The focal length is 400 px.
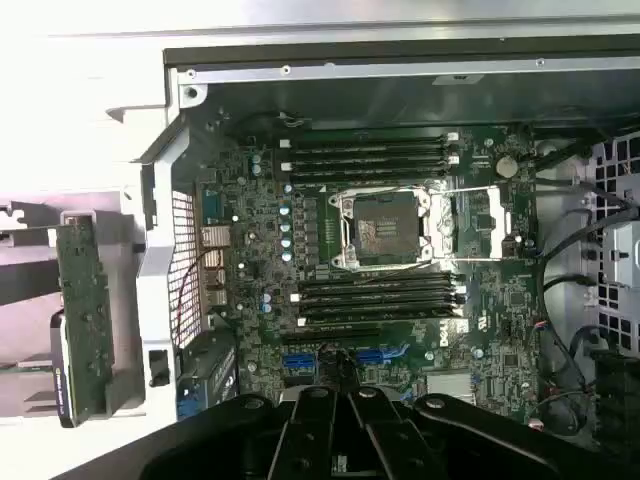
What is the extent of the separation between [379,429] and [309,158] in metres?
0.29

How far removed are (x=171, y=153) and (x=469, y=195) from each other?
26.2cm

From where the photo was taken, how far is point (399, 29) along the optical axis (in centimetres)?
36.5

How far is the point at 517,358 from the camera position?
1.208 ft

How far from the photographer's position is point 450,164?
0.35 metres

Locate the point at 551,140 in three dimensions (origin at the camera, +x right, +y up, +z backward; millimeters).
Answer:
(222, 100, -373)

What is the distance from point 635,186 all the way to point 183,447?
1.291ft

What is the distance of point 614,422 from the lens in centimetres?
31.2

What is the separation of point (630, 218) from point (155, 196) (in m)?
0.34

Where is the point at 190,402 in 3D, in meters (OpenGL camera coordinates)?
(-0.078, -0.095, -0.236)

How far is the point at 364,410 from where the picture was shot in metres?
0.10

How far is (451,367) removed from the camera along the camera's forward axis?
1.199 ft

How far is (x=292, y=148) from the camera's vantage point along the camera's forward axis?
0.35 m

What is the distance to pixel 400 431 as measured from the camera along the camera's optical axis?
8.7cm

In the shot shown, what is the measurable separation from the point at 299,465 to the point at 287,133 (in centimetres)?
30.6

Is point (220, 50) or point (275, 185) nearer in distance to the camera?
point (220, 50)

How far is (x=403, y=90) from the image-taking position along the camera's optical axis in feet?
0.80

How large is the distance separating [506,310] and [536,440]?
1.011ft

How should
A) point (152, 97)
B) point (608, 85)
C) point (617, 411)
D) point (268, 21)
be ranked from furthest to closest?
point (268, 21) > point (617, 411) > point (608, 85) > point (152, 97)

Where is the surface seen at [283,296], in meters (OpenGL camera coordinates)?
(-0.032, -0.047, -0.356)

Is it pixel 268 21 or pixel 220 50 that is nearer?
pixel 220 50

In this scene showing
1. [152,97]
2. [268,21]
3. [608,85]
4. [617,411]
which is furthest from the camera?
[268,21]
